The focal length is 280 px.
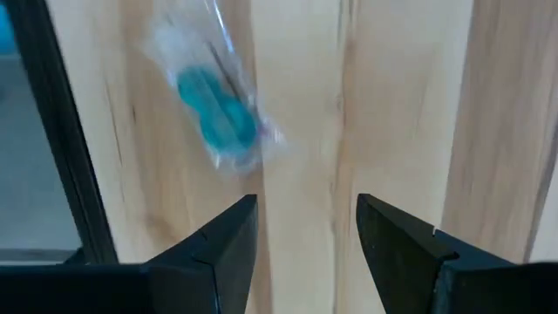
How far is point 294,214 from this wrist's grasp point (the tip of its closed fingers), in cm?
4.0

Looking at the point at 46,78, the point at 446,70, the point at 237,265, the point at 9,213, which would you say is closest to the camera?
the point at 237,265

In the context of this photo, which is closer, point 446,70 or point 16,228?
point 446,70

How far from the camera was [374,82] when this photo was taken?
0.122 metres

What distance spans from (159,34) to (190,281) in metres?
0.117

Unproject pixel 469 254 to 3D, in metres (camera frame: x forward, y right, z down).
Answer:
(0.062, 0.041, 0.022)

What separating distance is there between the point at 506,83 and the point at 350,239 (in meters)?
0.099

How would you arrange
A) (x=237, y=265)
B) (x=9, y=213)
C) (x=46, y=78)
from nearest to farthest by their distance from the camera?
(x=237, y=265) < (x=46, y=78) < (x=9, y=213)

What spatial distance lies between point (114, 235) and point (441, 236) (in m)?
0.172

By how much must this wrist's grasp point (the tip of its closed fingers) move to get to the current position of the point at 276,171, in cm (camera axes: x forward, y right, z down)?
(3.2, -1.5, -1.1)

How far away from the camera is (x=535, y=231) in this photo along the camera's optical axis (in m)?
0.135

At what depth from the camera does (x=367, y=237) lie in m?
0.094

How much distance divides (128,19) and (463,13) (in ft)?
0.464

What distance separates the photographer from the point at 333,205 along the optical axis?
0.143 meters

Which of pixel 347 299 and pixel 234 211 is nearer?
pixel 234 211

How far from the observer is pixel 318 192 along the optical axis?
0.465ft

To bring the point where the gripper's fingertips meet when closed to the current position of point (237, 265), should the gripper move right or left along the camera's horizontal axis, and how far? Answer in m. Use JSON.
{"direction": "left", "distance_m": 0.023}

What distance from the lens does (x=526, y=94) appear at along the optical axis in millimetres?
116

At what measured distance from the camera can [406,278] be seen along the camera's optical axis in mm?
71

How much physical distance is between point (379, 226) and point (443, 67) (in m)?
0.076

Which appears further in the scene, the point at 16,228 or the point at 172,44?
the point at 16,228

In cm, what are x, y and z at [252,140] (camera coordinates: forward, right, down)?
(13.6, -1.6, -0.8)

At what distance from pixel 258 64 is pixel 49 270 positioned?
10.8 cm

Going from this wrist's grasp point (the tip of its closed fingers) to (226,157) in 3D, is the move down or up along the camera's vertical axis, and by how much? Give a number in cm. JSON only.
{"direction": "up", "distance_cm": 1.8}

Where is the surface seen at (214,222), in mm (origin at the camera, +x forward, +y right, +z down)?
(78, -20, 18)

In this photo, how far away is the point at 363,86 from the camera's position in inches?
4.85

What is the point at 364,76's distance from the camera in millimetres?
122
